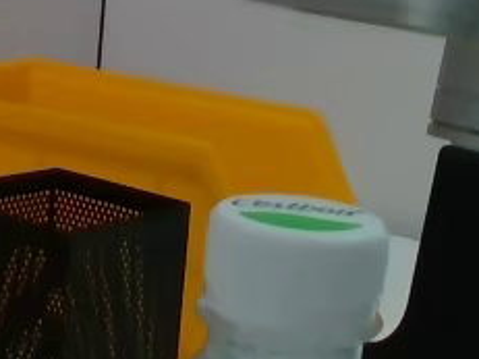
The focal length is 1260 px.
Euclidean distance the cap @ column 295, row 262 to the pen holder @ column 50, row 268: 0.26 meters
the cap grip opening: 0.03 meters
